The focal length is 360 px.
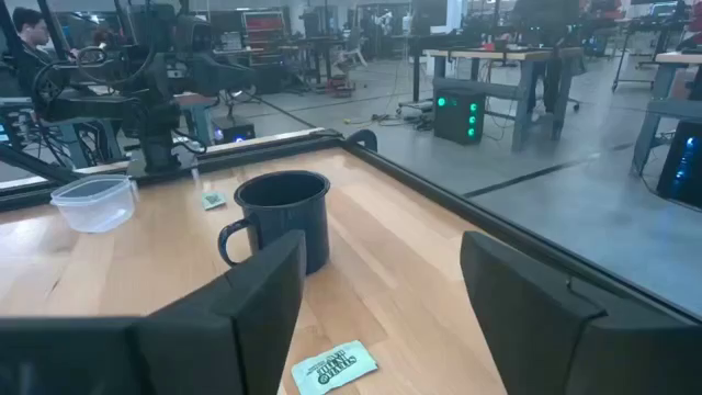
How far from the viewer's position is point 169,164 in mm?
677

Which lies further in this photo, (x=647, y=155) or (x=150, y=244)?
(x=647, y=155)

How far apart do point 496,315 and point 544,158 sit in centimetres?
341.1

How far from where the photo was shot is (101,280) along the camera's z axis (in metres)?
0.397

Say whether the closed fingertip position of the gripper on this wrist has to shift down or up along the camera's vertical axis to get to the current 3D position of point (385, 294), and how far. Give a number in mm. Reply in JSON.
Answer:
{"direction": "down", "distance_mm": 77}

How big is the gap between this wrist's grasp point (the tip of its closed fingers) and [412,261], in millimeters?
306

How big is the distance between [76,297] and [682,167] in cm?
313.7

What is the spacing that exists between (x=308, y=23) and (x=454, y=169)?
304.2 cm

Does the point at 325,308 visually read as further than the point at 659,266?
No

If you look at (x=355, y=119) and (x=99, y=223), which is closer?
(x=99, y=223)

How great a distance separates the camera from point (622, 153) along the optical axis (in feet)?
10.174

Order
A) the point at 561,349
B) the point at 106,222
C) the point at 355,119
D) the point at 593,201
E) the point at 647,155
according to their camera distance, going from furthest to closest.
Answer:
1. the point at 355,119
2. the point at 647,155
3. the point at 593,201
4. the point at 106,222
5. the point at 561,349

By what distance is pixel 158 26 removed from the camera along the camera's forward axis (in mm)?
555

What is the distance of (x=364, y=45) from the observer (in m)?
4.880

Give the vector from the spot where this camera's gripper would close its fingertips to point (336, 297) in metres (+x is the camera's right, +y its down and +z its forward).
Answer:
(-0.025, 0.079, 0.244)

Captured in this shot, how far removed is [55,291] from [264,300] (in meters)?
0.439

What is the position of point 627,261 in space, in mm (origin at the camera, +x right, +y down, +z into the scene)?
(1347, 307, 1718)

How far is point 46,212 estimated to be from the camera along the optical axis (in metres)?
0.586

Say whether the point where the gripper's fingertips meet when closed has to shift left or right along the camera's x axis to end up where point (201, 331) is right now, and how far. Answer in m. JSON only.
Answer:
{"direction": "left", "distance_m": 0.033}

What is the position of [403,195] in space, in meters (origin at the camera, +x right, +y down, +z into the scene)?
(0.083, -0.004, 0.574)

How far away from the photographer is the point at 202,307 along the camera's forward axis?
0.209 feet

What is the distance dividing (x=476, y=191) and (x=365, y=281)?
7.592 feet

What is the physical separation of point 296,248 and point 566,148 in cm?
378.4

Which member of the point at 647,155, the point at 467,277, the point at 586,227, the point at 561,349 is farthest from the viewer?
the point at 647,155

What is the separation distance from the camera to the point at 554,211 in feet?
7.276

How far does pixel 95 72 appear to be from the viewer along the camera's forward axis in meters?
0.586

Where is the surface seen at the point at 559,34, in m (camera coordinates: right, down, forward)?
(1.794, -1.410, 3.037)
